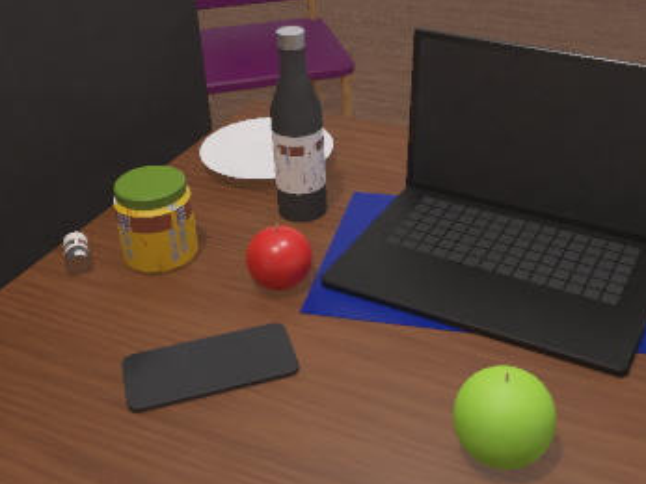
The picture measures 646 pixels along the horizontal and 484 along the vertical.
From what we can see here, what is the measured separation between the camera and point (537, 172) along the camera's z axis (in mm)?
990

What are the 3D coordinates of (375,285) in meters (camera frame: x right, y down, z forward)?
(0.057, 0.045, 0.922)

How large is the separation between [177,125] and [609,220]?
0.690 meters

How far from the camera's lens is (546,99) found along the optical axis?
948 millimetres

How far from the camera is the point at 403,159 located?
1.177 metres

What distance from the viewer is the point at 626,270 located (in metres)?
0.917

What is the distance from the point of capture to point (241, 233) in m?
1.043

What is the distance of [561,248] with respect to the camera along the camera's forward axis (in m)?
0.960

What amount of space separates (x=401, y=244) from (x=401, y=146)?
267 mm

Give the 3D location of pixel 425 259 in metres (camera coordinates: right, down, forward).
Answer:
(0.114, 0.019, 0.956)

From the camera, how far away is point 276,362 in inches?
33.04

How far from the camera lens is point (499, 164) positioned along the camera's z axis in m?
1.011

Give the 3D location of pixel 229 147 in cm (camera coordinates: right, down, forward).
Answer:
(-12.6, -13.1, 121.0)

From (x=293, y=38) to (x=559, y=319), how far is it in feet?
1.342

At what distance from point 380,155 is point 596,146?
0.334 metres

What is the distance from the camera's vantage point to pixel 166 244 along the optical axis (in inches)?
37.81
